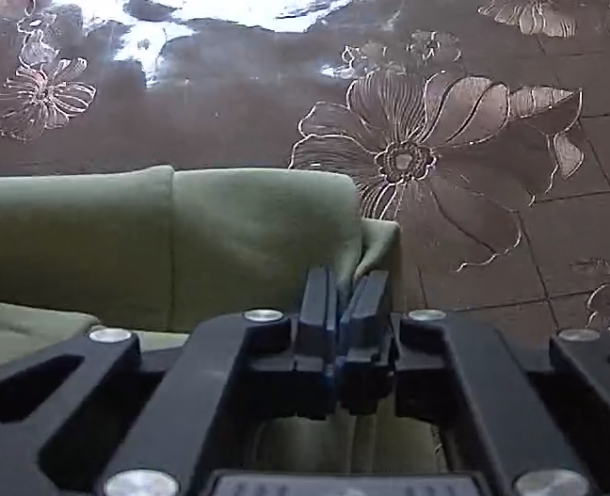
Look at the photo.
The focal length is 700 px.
| the surface at [471, 347] range from camera | 92 millimeters |
| depth of the surface at [580, 197] | 206 millimeters |
| the surface at [467, 109]/the surface at [477, 237] closer to camera | The surface at [477, 237] |
| depth to the surface at [263, 84] | 244 millimeters |
| distance the surface at [425, 198] to the surface at [467, 109] | 44 millimeters |
| camera depth of the surface at [536, 422] | 72 millimeters |
| the surface at [425, 198] camera depth | 209 millimeters |
| measured distance the surface at [536, 422] to the surface at [477, 237] | 131 millimeters |
